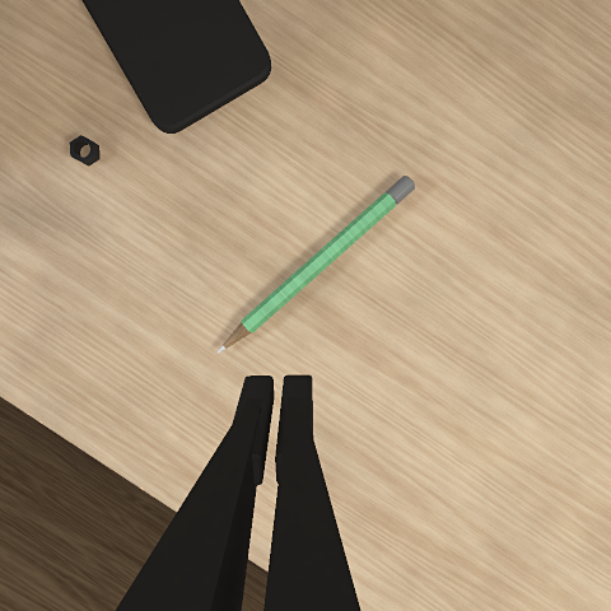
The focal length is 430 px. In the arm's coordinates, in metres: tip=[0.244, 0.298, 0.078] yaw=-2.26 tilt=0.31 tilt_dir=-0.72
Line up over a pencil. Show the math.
Pencil: pixel (321, 260)
Spot straight below the gripper: (292, 337)
Error right in the picture ≈ 0.016 m
Error up in the picture ≈ 0.042 m
Picture right, in the arm's axes = (cos(yaw), sin(yaw)) = (cos(-2.26), sin(-2.26)) = (-0.636, -0.772)
Picture up, in the arm's axes = (-sin(yaw), cos(yaw)) = (0.772, -0.636)
Move = error right × picture right + error up × picture up = 0.016 × (-0.636, -0.772) + 0.042 × (0.772, -0.636) = (0.022, -0.039) m
Goal = tip + move = (0.244, 0.298) + (0.022, -0.039) = (0.266, 0.259) m
Length of the move = √(0.022² + (-0.039)²) = 0.045 m
Lined up before moving (within 0.02 m)? 0.045 ≥ 0.02, so no
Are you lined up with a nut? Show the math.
Nut: pixel (78, 147)
Spot straight below the gripper: (292, 337)
Error right in the picture ≈ -0.114 m
Error up in the picture ≈ 0.107 m
Picture right, in the arm's axes = (cos(yaw), sin(yaw)) = (cos(-2.26), sin(-2.26)) = (-0.636, -0.772)
Picture up, in the arm's axes = (-sin(yaw), cos(yaw)) = (0.772, -0.636)
Move = error right × picture right + error up × picture up = -0.114 × (-0.636, -0.772) + 0.107 × (0.772, -0.636) = (0.155, 0.020) m
Goal = tip + move = (0.244, 0.298) + (0.155, 0.020) = (0.399, 0.318) m
Length of the move = √(0.155² + 0.020²) = 0.156 m
Lined up (within 0.02 m)? 0.156 ≥ 0.02, so no
